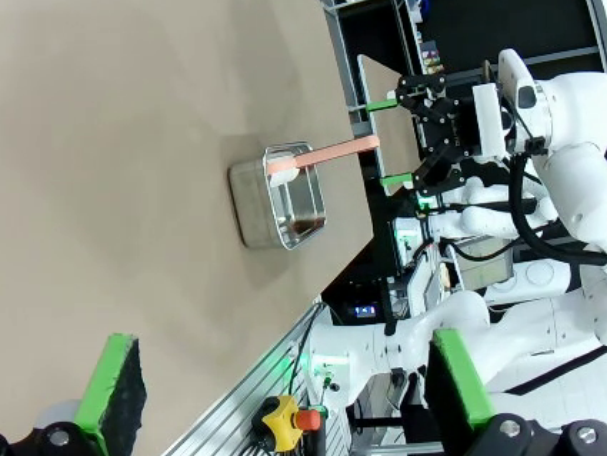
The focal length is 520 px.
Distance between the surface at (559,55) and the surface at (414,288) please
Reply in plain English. Straight line: 3.20 m.
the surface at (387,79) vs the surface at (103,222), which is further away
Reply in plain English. The surface at (387,79).
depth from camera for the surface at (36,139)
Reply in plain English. Around 0.34 m.
